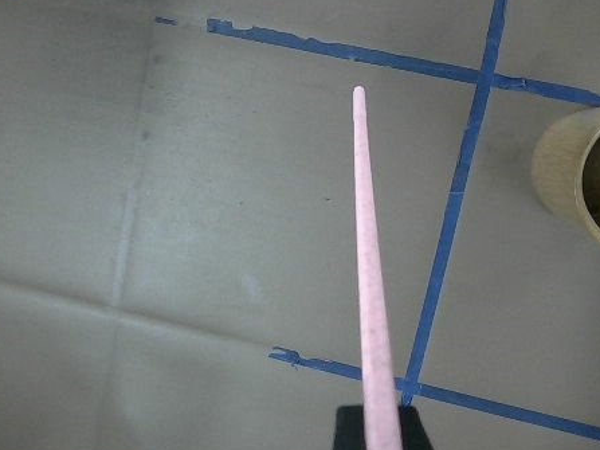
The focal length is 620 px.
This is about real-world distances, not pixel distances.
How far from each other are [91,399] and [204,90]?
0.904 feet

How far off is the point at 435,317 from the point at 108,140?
0.29 meters

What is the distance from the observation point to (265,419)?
0.51 meters

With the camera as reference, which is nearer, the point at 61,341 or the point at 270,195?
the point at 270,195

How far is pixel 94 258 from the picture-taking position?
0.52m

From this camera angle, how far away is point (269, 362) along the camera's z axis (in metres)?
0.50

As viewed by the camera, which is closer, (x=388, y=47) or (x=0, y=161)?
(x=388, y=47)

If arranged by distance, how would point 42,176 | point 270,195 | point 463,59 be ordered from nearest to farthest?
point 463,59
point 270,195
point 42,176

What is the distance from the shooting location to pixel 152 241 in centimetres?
50.3

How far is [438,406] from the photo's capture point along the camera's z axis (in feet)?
1.57

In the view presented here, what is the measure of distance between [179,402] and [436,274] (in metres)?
0.24

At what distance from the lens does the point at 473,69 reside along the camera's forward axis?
43.6cm

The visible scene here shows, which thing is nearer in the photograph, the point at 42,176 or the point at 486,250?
the point at 486,250

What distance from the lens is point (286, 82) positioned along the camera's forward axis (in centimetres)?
46.4

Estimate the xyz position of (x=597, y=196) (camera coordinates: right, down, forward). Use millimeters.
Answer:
(209, -20, 425)

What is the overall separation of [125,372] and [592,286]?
0.38 m

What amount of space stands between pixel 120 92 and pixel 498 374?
0.36m

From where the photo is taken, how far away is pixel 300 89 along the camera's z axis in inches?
18.20

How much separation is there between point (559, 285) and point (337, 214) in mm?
172

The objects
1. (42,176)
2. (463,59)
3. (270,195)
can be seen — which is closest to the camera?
(463,59)

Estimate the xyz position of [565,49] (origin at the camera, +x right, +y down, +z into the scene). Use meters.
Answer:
(0.186, -0.123, 0.422)

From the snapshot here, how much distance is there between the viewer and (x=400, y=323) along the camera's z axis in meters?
0.47

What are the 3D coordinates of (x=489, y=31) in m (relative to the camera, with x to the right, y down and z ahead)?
(0.134, -0.137, 0.431)
